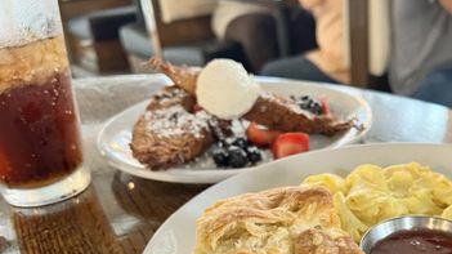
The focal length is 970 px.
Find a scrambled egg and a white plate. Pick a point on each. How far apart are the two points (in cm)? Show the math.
Scrambled egg: at (429, 199), depth ≈ 58.4 cm
White plate: at (204, 165), depth ≈ 64.0 cm
Difference across the image ≈ 14.6 cm
Depth difference = 64.0 − 58.4 = 5.6 cm
Total distance = √(difference across the image² + depth difference²) = √(14.6² + 5.6²) = 15.6 cm
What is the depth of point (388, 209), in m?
0.568
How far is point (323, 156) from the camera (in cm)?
61.6
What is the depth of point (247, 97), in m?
0.680
